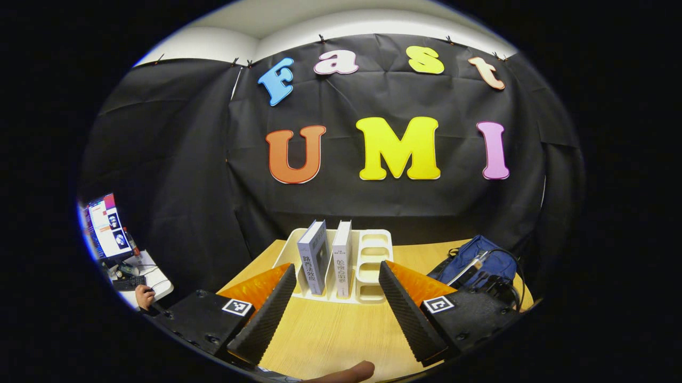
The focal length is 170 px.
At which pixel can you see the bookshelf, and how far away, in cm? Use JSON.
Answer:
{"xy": [373, 260], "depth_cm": 41.8}

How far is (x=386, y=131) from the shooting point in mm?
591

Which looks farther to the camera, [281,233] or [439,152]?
[281,233]

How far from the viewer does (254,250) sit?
85.7 centimetres

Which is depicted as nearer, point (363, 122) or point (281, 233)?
point (363, 122)

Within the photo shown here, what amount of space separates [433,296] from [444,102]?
0.770 m

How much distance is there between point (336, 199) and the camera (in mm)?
694

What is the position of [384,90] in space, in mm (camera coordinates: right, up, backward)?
(183, 483, -556)

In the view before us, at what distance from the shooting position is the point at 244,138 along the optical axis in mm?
707

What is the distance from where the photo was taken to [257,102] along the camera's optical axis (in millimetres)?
679

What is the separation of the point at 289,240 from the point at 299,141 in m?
0.459

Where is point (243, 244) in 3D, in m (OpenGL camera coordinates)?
(-0.563, -0.341, -0.829)

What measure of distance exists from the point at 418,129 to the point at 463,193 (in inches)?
13.88

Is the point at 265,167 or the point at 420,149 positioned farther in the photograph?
the point at 265,167

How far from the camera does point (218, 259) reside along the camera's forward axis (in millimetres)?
676

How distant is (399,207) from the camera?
0.650 meters

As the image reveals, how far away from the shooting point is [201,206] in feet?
2.031

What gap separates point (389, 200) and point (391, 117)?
37.3 centimetres
